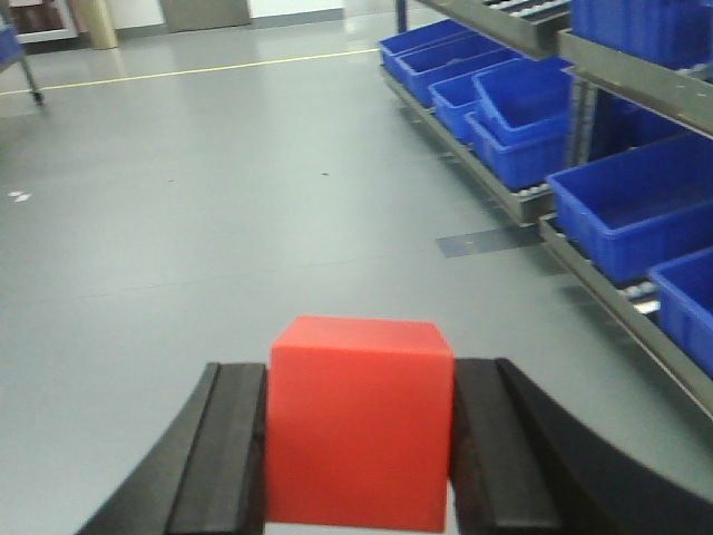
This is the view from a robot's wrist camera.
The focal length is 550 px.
How far off is the surface at (158, 241) from whoever took this picture? (in meters)
=> Roughly 2.22 meters.
Which one is more distant from the lens: the surface at (301, 146) or the surface at (134, 118)?
=> The surface at (134, 118) is the farther one.
At what distance from the camera does the surface at (625, 353) appear? (in meters)
=> It's about 1.35 meters away.
Estimate depth: the surface at (275, 171). (in meters)
=> 2.74 meters, roughly.
Which is farther from the spot the photo was taken from, the surface at (76, 256) or the surface at (66, 175)?
=> It would be the surface at (66, 175).
